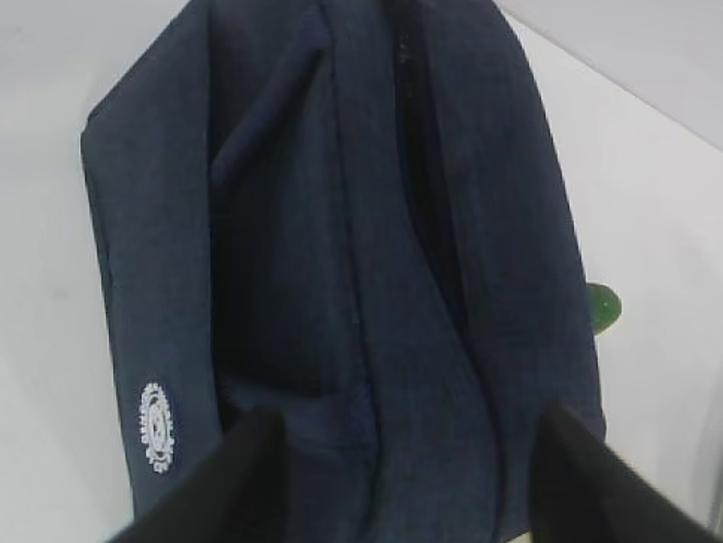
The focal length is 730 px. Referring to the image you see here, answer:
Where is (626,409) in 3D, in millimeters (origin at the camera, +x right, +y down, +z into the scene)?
(160, 83, 435)

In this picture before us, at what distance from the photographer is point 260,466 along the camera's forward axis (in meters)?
0.10

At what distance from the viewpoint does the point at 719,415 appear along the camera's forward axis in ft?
1.58

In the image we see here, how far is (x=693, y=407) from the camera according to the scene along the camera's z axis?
0.47 meters

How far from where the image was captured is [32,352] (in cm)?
28.0

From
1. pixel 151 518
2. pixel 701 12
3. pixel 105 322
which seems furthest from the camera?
pixel 701 12

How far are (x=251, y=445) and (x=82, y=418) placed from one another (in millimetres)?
205

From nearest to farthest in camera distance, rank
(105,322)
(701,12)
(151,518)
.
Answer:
1. (151,518)
2. (105,322)
3. (701,12)

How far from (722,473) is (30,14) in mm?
467

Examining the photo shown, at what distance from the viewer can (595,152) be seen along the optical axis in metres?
0.47

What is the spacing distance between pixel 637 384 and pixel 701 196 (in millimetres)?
167

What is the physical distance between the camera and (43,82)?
0.997ft

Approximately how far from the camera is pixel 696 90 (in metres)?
0.50

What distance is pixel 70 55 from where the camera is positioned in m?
0.31

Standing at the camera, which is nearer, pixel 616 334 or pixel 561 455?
pixel 561 455

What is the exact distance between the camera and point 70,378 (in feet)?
0.94

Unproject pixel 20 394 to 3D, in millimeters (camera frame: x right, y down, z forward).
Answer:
(-123, 45, 275)

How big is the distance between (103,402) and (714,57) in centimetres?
42.0

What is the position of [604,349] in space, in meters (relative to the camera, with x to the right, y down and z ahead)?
(0.147, 0.047, 0.437)

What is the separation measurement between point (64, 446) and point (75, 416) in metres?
0.01

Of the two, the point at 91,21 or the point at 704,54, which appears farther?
the point at 704,54

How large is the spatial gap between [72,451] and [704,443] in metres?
0.38

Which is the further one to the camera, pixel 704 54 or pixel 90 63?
pixel 704 54
